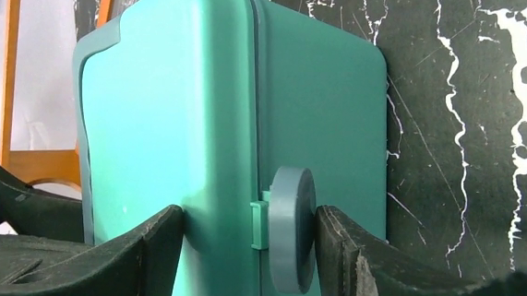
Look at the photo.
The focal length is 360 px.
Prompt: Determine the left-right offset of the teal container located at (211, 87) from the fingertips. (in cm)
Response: Approximately 1.4 centimetres left.

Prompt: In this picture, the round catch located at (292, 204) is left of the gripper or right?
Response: Easy: right.

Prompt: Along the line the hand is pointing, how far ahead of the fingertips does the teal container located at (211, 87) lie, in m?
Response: Close to 0.034 metres.

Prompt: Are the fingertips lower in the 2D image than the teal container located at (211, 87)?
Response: Yes.

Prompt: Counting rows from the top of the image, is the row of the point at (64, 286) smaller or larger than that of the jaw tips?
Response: The row number is larger for the point at (64, 286).

